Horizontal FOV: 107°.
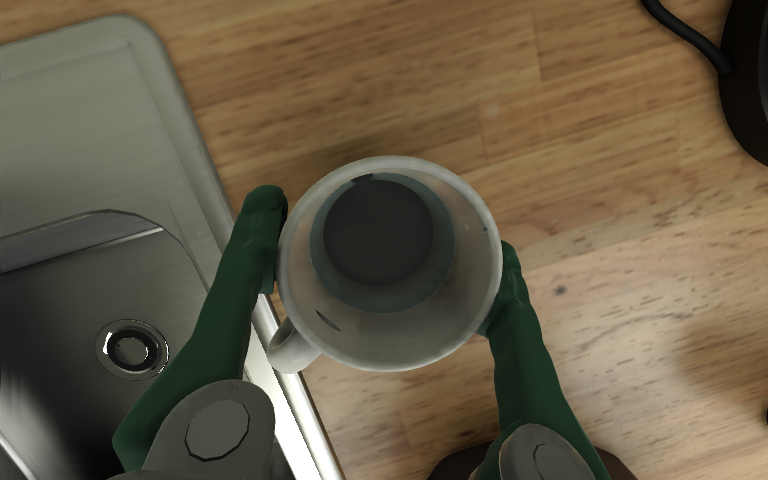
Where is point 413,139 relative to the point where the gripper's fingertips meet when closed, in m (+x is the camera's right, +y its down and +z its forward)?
(0.019, -0.067, 0.054)

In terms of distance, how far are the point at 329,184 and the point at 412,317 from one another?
7.8 centimetres

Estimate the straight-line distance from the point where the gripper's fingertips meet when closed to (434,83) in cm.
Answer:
11.6

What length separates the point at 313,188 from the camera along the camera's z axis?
0.092m

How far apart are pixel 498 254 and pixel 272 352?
9.8cm

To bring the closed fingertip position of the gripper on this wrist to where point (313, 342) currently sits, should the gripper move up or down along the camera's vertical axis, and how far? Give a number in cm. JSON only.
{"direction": "down", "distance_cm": 3.6}

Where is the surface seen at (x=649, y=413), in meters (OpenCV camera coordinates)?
(0.237, 0.155, 0.256)

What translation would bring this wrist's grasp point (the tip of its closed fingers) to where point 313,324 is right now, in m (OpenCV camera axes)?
(-0.027, 0.031, -0.028)

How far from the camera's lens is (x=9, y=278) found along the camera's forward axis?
350 millimetres

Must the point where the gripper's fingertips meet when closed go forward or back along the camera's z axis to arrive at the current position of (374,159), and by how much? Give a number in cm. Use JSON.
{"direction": "back", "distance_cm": 4.4}

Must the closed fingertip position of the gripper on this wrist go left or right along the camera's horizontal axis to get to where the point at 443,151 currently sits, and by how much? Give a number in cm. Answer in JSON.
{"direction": "right", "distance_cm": 4.0}

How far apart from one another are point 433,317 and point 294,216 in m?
0.076

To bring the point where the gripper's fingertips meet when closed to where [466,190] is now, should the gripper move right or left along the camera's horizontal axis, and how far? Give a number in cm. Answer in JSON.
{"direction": "right", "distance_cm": 2.7}

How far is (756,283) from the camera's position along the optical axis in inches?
9.29

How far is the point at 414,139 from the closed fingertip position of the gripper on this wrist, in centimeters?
8.8

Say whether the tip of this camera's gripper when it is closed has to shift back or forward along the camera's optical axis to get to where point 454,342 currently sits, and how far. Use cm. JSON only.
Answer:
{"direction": "back", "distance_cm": 2.8}

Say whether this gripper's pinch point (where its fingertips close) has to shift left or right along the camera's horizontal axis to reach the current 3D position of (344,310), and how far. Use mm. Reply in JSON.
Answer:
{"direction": "left", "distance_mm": 19}

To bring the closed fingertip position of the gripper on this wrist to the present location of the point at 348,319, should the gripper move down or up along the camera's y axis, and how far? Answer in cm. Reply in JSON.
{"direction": "down", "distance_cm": 3.6}

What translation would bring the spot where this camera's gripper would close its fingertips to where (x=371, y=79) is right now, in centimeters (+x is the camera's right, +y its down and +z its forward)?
(-0.8, -10.1, 4.4)

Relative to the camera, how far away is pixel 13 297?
13.98 inches
